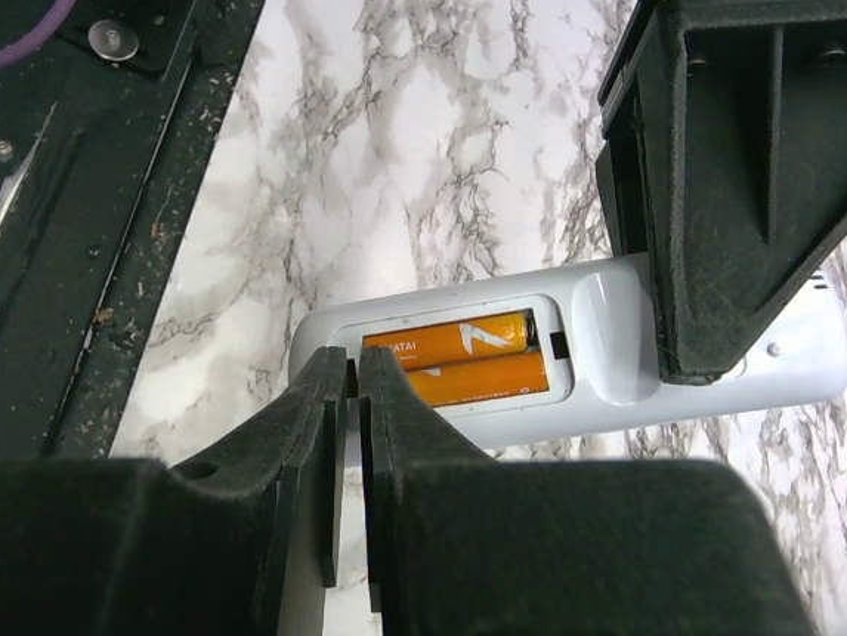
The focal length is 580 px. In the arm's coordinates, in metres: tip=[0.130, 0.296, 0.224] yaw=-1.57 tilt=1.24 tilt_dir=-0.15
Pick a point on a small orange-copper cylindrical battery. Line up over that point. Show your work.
Small orange-copper cylindrical battery: at (490, 336)
Where the gripper would land: (218, 431)
Offset right in the picture: about 0.029 m
Offset up in the picture: about 0.005 m
Picture right, in the arm's axes = (cos(yaw), sin(yaw)) = (cos(-1.57), sin(-1.57)) = (0.001, -1.000)
Picture up, in the arm's axes = (-sin(yaw), cos(yaw)) = (1.000, 0.001)
Move = offset right * picture right + offset up * picture up = 0.029 * (0.001, -1.000) + 0.005 * (1.000, 0.001) = (0.005, -0.029) m
Goal = tip + move = (0.130, 0.296) + (0.005, -0.029) = (0.135, 0.267) m
Distance to move = sqrt(0.005^2 + (-0.029)^2) = 0.029 m
Lined up before the move (within 0.02 m)? 0.029 >= 0.02, so no
